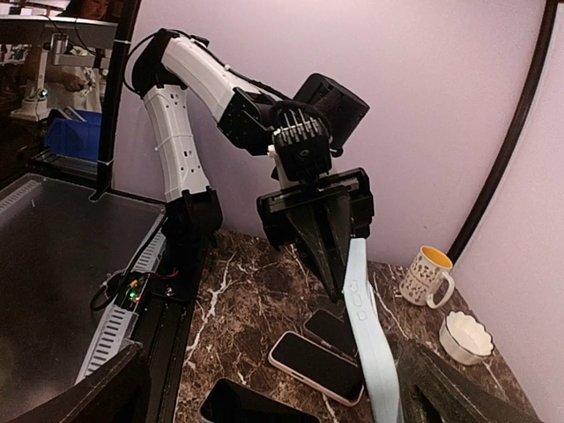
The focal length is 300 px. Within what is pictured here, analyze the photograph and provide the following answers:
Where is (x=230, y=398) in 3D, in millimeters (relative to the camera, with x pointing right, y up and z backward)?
(-54, -232, -325)

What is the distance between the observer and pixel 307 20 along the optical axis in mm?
548

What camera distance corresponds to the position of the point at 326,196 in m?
0.24

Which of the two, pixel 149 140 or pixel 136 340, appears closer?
pixel 136 340

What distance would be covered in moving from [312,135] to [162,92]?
0.36 meters

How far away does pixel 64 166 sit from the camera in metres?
0.69

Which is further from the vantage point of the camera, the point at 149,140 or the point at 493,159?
the point at 493,159

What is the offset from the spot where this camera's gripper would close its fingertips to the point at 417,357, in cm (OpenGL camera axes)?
(4.6, 0.5, 1.2)

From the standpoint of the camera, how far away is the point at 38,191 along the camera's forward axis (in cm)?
56.6

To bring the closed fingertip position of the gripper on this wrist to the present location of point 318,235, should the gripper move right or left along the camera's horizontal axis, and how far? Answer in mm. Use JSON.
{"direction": "right", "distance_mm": 34}

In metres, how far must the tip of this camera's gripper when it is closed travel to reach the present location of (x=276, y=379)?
0.34

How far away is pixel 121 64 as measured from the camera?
0.54 m

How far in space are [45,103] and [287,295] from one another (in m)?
0.99

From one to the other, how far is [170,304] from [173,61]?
0.38 m

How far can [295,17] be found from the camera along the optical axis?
0.54 metres

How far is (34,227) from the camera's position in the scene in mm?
465

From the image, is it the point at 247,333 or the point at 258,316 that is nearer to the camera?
the point at 247,333

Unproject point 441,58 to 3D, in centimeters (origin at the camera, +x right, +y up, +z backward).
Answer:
(40.7, 37.3, -59.1)

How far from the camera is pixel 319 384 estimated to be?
376mm

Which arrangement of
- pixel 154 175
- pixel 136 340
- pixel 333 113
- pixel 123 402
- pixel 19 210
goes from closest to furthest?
pixel 123 402, pixel 333 113, pixel 136 340, pixel 19 210, pixel 154 175

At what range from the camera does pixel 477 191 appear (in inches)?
30.02

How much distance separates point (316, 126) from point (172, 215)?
0.33 metres

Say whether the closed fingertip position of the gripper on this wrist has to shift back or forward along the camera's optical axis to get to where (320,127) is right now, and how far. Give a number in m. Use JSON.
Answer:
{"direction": "forward", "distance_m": 0.091}

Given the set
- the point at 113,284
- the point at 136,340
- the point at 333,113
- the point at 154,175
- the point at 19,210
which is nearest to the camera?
the point at 333,113

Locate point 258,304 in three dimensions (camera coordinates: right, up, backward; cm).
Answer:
(-2.6, -16.0, -50.8)

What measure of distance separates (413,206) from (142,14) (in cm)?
82.1

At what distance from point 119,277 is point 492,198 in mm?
959
